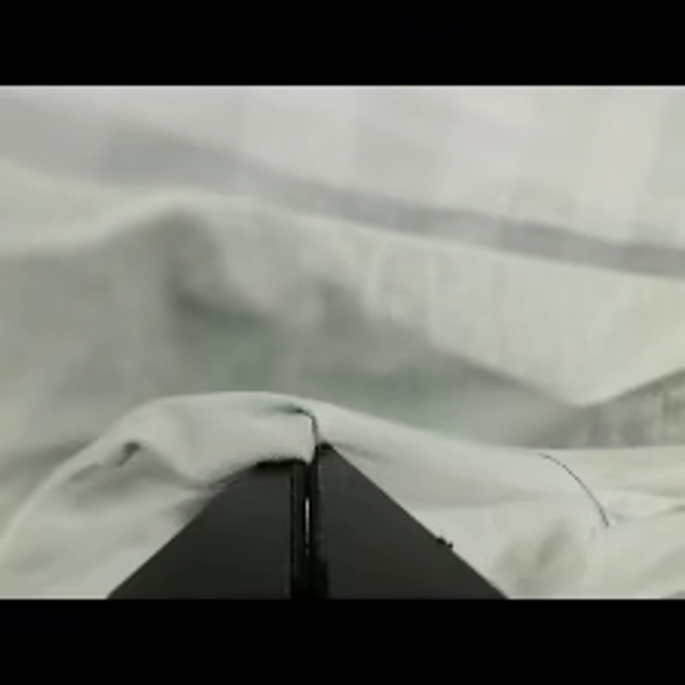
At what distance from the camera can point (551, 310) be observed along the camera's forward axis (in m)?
0.311

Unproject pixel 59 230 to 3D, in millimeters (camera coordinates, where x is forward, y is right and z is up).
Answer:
(192, -68, 32)

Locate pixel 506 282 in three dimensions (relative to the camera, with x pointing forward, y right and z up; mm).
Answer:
(293, 74, 29)

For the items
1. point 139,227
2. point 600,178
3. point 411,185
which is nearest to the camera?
point 139,227

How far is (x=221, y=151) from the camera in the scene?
21.2cm

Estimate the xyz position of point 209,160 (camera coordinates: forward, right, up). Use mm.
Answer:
(211, -32, 56)

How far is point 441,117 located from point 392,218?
0.126 ft

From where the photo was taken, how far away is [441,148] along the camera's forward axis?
256mm

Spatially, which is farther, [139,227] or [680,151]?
[680,151]

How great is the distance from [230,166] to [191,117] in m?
0.018

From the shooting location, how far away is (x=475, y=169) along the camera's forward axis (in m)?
0.267

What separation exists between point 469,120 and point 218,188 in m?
0.100

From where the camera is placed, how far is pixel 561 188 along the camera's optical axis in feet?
0.963

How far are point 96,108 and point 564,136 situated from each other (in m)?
0.183

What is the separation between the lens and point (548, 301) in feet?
1.014

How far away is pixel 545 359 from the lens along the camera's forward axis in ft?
1.036

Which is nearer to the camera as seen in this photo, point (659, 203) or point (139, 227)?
point (139, 227)

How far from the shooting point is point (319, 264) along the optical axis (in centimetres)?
24.1

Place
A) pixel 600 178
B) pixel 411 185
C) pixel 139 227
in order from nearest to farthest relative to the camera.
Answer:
pixel 139 227, pixel 411 185, pixel 600 178

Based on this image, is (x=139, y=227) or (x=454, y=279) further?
(x=454, y=279)

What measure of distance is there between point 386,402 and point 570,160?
0.402 feet

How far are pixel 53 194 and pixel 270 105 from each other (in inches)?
2.68

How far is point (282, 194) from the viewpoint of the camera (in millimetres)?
227
